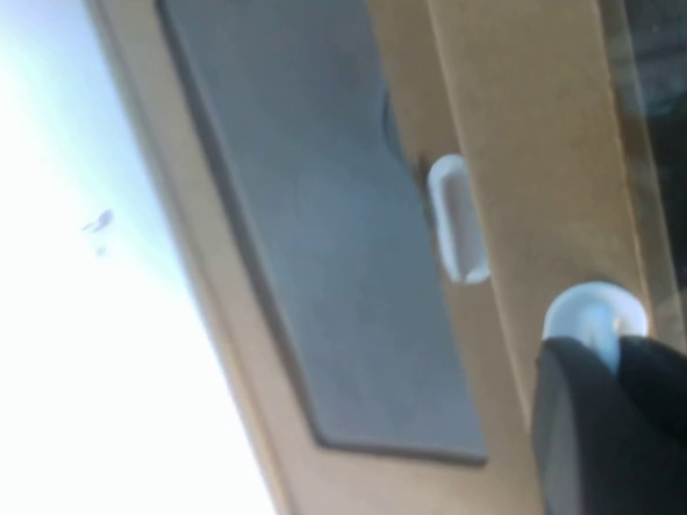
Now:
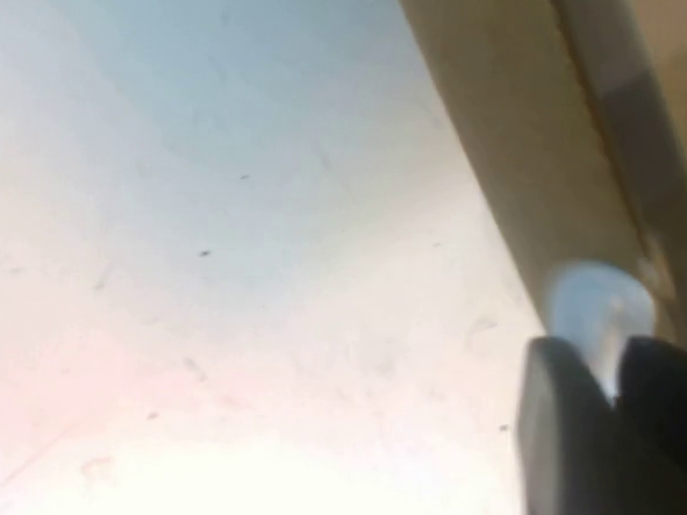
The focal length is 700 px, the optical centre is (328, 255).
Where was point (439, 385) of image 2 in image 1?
out of view
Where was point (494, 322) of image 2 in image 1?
out of view
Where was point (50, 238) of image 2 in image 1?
out of view
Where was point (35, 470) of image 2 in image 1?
out of view
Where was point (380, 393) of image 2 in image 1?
out of view
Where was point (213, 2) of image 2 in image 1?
out of view
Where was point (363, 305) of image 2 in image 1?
out of view
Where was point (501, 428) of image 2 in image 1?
out of view
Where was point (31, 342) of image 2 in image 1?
out of view
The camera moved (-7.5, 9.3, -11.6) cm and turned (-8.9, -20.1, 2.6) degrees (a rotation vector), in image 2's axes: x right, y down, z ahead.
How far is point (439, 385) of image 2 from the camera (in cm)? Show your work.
Match in image 1: out of view, so can't triangulate
Depth by eye ≈ 36.0 cm
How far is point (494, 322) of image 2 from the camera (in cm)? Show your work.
Match in image 1: out of view, so can't triangulate
Depth by eye ≈ 38.3 cm
